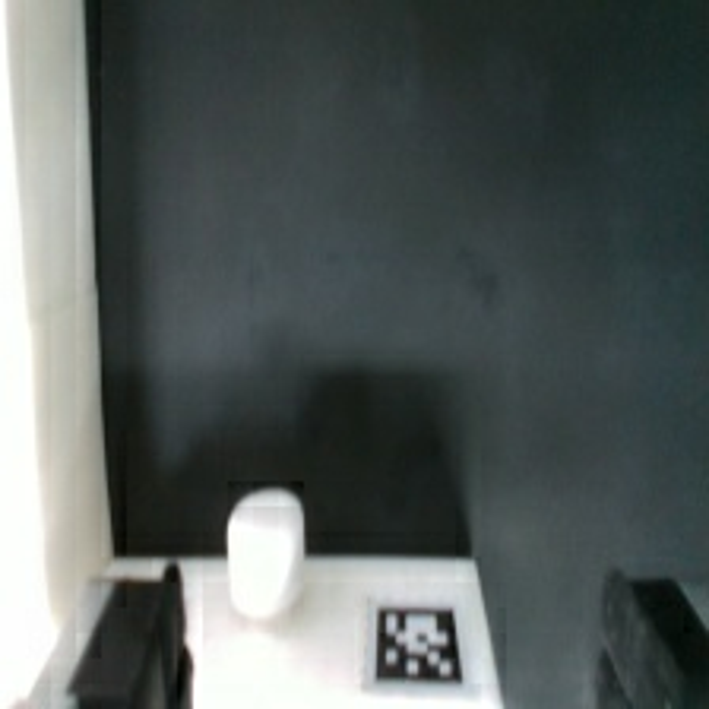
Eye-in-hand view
depth reading for the surface at [280, 549]	0.126 meters
camera-to-surface at [289, 251] distance	0.145 meters
farther from lens, the surface at [495, 640] or the surface at [590, 99]	the surface at [495, 640]
